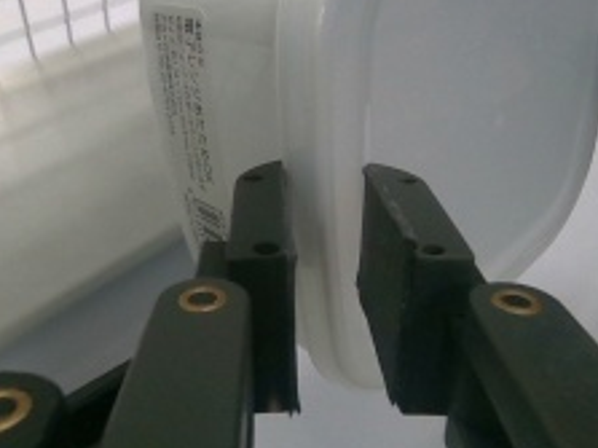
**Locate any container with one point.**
(390, 79)

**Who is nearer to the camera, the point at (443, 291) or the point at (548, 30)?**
the point at (443, 291)

